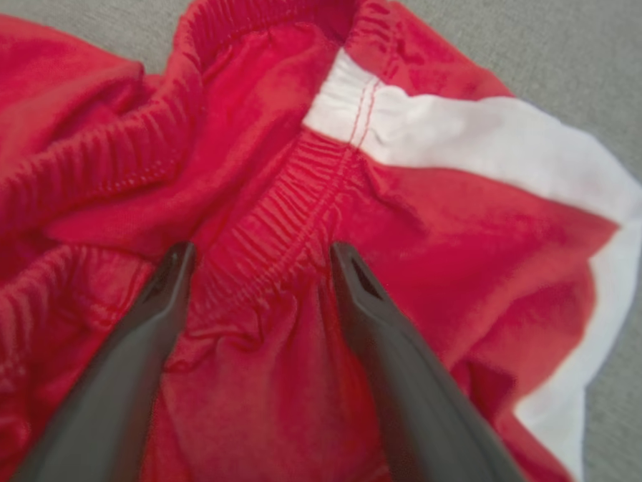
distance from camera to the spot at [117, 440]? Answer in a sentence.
In this image, the depth of the spot at [117, 440] is roughly 0.053 m.
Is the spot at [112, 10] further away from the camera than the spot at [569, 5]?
No
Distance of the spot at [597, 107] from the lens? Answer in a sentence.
The spot at [597, 107] sits 0.128 m from the camera.
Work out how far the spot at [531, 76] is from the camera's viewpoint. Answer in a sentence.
The z-distance from the camera to the spot at [531, 76] is 0.126 m.
